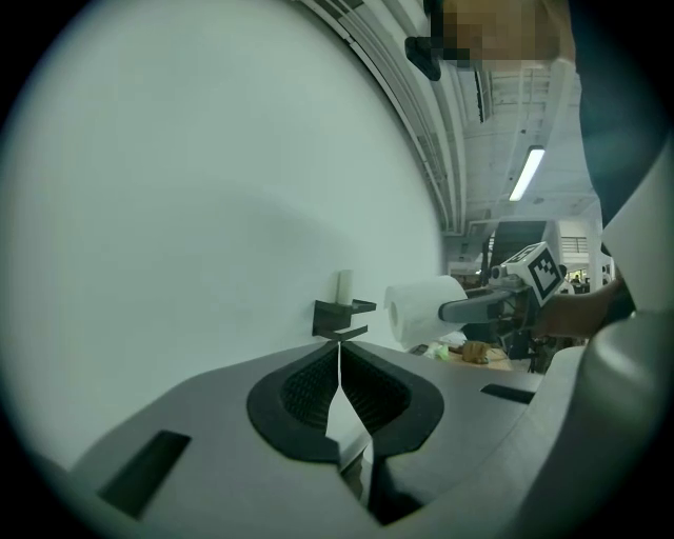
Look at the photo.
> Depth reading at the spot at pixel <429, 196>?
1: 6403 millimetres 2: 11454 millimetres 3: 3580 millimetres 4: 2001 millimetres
4
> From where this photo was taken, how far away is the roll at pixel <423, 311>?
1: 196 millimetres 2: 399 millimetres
1
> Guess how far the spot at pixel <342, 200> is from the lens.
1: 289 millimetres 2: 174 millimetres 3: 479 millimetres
3
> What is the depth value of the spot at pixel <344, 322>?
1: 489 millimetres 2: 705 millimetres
1
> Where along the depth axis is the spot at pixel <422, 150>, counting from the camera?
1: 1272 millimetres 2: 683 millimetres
1
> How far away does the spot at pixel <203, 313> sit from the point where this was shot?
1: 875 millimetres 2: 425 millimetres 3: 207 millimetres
3
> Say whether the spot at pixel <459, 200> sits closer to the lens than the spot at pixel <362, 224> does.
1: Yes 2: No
2
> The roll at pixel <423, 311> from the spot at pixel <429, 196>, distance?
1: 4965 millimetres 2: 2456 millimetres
2
